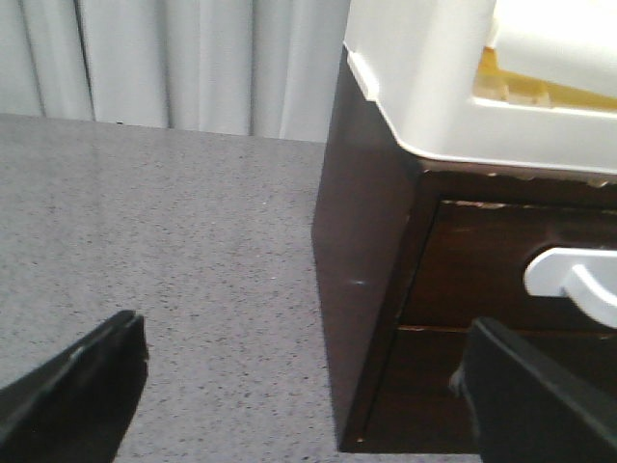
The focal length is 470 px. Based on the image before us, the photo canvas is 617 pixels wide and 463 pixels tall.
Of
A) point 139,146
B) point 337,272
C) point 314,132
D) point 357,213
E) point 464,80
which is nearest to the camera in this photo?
point 464,80

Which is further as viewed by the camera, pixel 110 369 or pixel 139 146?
pixel 139 146

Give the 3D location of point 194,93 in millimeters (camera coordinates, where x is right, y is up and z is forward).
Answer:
(-166, 172, 688)

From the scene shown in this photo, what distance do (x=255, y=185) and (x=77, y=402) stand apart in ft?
1.73

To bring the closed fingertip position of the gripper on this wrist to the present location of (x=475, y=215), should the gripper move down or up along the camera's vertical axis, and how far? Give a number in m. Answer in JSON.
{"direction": "up", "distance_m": 0.031}

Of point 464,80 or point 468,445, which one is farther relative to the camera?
point 468,445

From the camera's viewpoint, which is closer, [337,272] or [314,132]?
[337,272]

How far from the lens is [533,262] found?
9.41 inches

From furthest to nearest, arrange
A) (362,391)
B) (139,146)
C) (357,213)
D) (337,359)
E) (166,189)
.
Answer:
(139,146)
(166,189)
(337,359)
(357,213)
(362,391)

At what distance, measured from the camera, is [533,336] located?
0.27 metres

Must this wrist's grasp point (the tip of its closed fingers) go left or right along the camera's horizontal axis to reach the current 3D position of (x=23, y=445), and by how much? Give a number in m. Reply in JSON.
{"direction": "left", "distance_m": 0.039}

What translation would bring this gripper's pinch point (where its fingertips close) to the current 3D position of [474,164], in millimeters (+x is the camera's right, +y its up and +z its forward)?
(75, 55, 99)

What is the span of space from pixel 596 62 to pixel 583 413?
175mm

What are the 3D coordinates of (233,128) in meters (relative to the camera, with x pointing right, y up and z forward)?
(-0.114, 0.126, 0.720)

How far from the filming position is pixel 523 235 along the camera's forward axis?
0.761 ft

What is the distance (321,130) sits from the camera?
730 mm

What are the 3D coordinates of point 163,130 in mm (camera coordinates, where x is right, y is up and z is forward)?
(-216, 121, 706)

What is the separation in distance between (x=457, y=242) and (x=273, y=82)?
52.1 cm

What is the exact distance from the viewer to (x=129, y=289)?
0.42 metres

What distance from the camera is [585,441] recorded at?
0.07 m

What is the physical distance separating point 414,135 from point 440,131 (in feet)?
0.04

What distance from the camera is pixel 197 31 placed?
0.64m

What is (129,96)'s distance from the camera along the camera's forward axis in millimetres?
680

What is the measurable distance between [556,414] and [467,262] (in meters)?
0.16

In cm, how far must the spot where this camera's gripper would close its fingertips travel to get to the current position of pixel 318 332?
29.7

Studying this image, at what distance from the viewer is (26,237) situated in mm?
462

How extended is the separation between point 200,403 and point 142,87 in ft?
1.59
